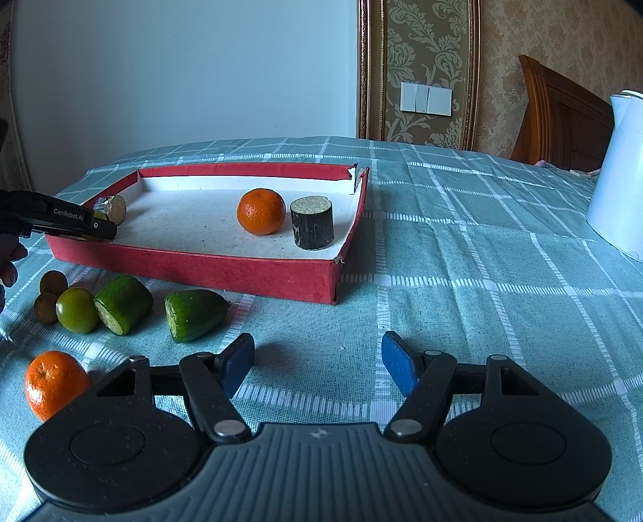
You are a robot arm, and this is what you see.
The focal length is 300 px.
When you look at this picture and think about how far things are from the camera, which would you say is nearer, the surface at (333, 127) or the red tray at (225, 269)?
Closer: the red tray at (225, 269)
